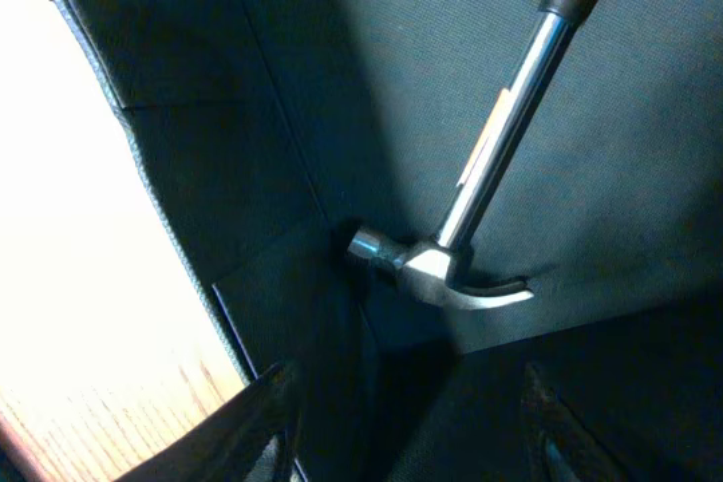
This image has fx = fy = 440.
On which side should I place a label so it stays clear of the shaft, left or right?
Answer: Left
With pixel columns counted from the left edge, is the centre column minus the shaft's column negative or positive?
Answer: Negative
